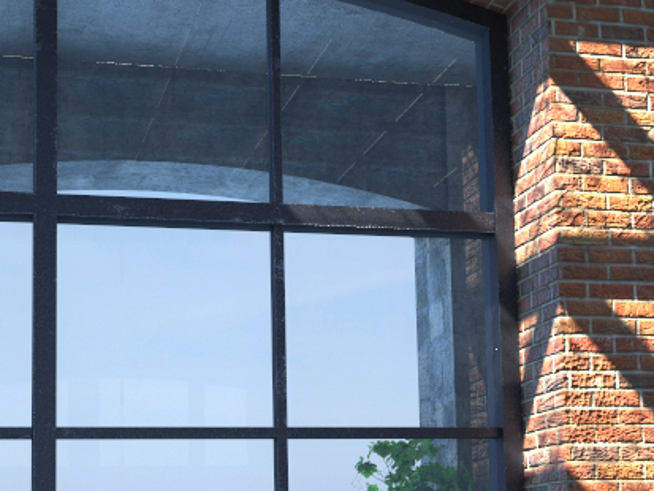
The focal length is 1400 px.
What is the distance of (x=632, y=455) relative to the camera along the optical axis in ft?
16.4

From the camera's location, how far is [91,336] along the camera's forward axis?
5102 mm

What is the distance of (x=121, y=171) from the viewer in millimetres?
5262

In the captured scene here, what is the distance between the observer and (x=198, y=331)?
5202 mm

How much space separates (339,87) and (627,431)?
68.2 inches

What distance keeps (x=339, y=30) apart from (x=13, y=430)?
200 cm

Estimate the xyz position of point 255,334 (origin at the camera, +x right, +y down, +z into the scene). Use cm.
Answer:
(-27, 34, 525)

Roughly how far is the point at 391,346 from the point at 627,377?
0.91m

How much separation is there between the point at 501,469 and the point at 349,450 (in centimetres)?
60

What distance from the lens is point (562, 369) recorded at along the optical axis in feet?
16.4

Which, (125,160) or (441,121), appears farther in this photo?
(441,121)

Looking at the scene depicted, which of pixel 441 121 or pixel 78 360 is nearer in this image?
pixel 78 360

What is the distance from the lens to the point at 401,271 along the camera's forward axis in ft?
17.9

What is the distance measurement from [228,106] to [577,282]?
4.85 feet

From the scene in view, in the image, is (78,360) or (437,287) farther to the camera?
(437,287)

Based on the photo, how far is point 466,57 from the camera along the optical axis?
5717 mm

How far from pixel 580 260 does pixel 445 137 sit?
83 cm

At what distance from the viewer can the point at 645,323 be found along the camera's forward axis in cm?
513

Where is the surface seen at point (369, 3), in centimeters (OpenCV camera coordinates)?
(17, -95, 566)

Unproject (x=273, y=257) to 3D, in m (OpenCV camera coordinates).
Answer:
(-0.20, 0.05, 5.32)

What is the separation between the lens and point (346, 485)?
5211 mm
